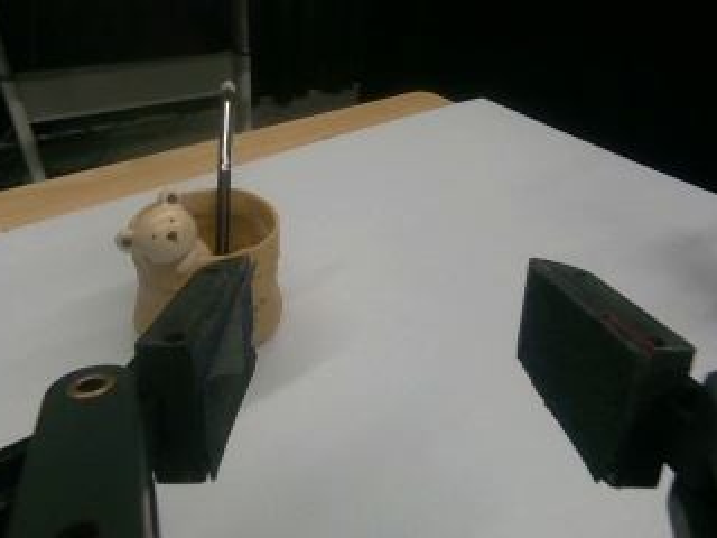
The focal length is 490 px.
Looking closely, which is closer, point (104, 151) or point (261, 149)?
point (261, 149)

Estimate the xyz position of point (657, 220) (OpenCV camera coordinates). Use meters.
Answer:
(0.283, -0.046, 0.469)

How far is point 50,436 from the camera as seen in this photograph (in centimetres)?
5.7

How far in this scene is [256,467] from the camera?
0.235 meters

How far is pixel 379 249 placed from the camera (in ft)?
1.260

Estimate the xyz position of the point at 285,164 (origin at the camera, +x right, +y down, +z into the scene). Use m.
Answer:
(-0.072, -0.102, 0.474)

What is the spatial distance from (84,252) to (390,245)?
229 millimetres

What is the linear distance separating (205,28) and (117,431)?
76.17 inches

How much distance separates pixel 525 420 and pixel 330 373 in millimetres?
113

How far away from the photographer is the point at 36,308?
29.8 cm

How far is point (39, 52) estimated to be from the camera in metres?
1.536

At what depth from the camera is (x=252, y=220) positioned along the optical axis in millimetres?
287

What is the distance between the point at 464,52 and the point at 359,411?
87.2 centimetres

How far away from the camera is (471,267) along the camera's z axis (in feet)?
1.247

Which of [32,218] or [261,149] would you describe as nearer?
[32,218]

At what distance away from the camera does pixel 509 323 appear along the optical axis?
336 mm

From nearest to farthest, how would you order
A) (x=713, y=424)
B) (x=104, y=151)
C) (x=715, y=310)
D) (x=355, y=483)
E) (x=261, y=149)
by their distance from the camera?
1. (x=713, y=424)
2. (x=355, y=483)
3. (x=715, y=310)
4. (x=261, y=149)
5. (x=104, y=151)
